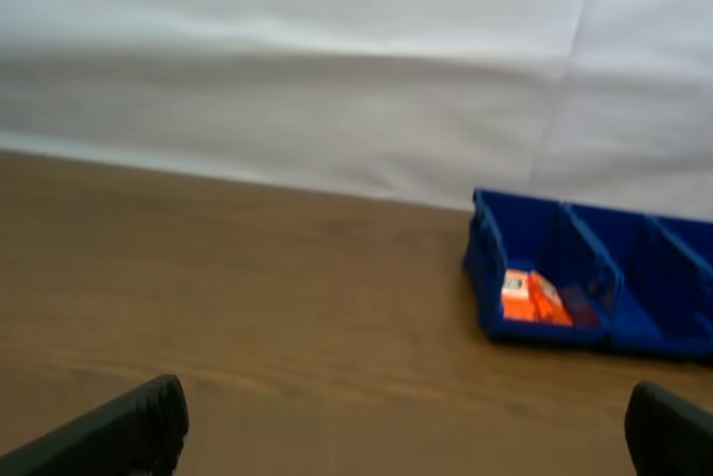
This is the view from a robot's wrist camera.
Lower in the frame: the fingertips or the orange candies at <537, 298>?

the fingertips

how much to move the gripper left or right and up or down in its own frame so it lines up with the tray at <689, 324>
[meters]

right 0.245 meters, down 0.175 meters

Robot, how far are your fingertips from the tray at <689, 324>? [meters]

0.409 meters

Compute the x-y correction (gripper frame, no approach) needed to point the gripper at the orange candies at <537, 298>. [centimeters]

right 10.8 centimeters, down 15.6 centimeters

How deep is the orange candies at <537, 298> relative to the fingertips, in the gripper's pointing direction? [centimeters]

27.9 centimeters

